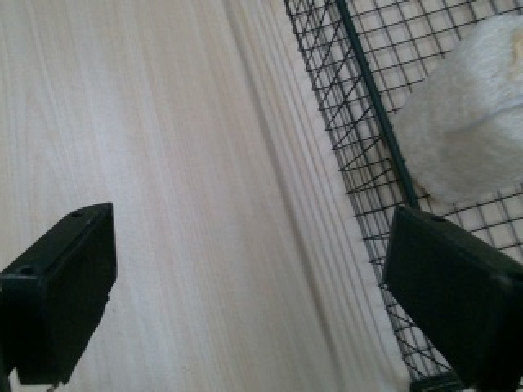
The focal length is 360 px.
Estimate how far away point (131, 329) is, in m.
0.203
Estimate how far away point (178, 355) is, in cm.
19.9
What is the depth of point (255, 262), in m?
0.203
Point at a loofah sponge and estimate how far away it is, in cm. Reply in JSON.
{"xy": [479, 118], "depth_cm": 12.5}
